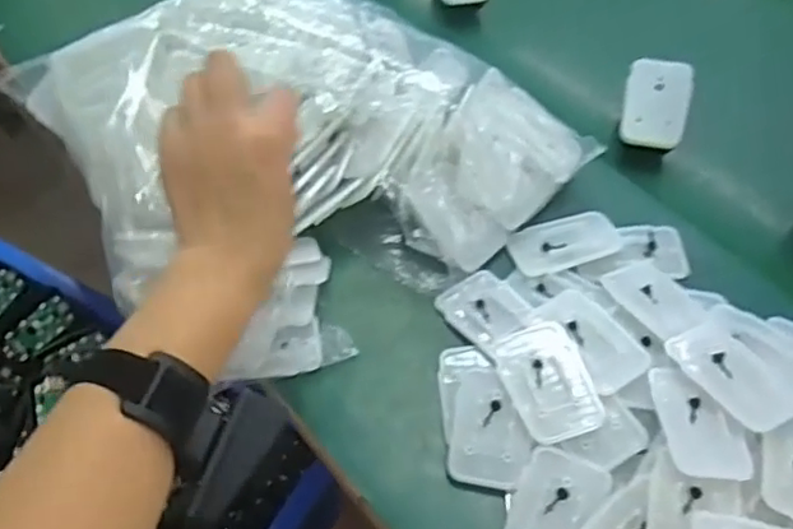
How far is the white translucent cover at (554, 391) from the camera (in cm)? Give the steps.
Edge pixels: (525, 327), (572, 438)
True size ≈ 7.0 cm
Size in pixels = sqrt((572 - 525)^2 + (438 - 327)^2) = 121 px
Focal length ≈ 730 px
Depth = focal length * true size / size in pixels = 730 * 7.0 / 121 = 42.2 cm
